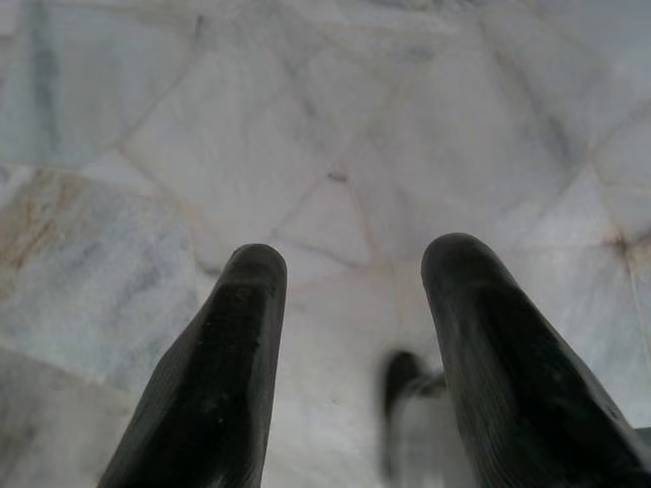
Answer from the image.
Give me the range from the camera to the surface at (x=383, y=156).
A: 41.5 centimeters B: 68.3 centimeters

B: 68.3 centimeters

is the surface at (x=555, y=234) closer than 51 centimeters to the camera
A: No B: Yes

A: No

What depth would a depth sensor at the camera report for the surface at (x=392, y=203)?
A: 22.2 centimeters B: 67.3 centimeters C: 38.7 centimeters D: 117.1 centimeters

B: 67.3 centimeters

